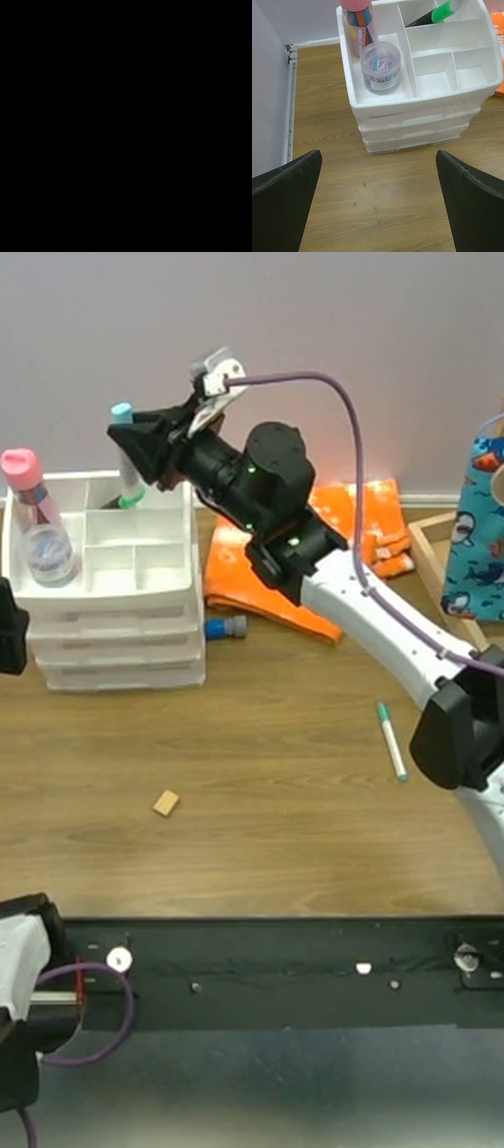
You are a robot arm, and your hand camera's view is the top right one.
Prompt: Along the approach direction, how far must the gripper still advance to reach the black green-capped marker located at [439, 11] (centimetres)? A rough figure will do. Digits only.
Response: 25

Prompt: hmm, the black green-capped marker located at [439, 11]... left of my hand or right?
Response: right

